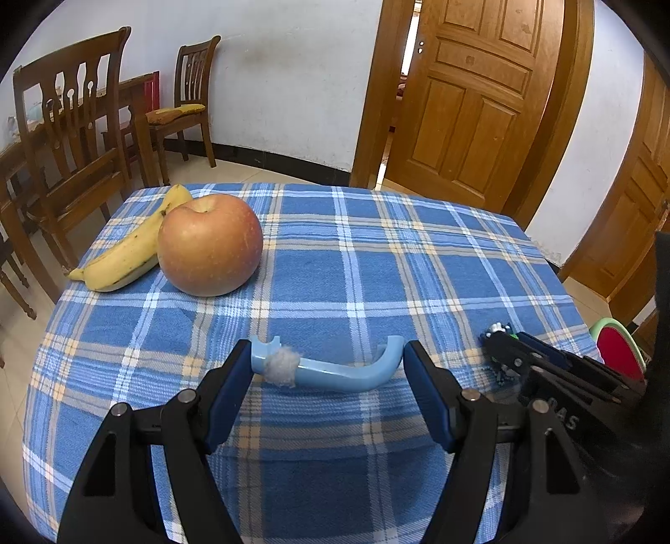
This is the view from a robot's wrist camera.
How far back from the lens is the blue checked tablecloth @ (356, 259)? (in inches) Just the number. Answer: 8.4
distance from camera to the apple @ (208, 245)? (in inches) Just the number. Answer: 5.2
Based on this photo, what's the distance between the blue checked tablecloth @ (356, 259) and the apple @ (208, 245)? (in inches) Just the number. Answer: 4.8
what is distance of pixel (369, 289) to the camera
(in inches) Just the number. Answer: 7.6
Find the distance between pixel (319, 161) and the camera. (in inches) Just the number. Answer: 53.3
